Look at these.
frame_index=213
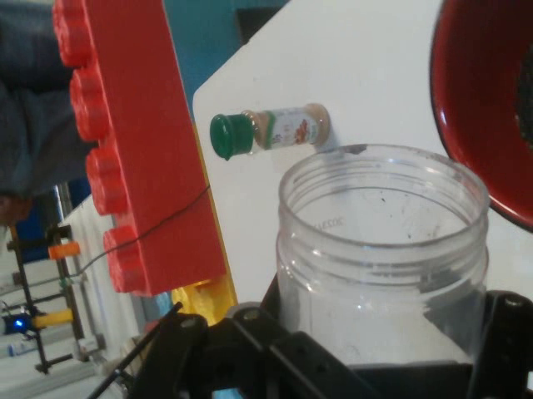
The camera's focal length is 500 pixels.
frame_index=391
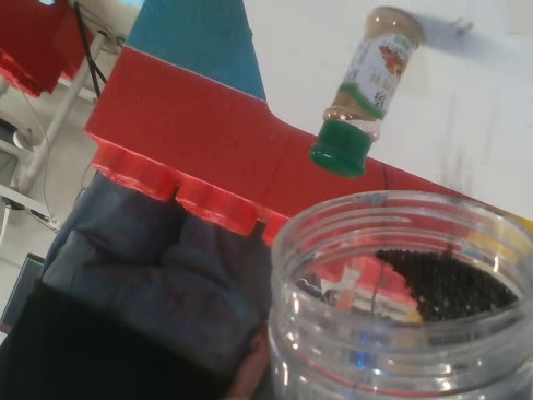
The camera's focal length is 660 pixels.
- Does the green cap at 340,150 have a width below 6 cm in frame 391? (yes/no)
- Yes
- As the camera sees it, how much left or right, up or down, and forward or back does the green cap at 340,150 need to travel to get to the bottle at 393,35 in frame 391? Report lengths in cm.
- Right: 3.3 cm, up: 7.0 cm, forward: 0.6 cm
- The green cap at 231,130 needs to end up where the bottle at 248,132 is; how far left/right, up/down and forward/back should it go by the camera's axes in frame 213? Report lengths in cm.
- Right: 1.3 cm, down: 0.0 cm, forward: 0.8 cm
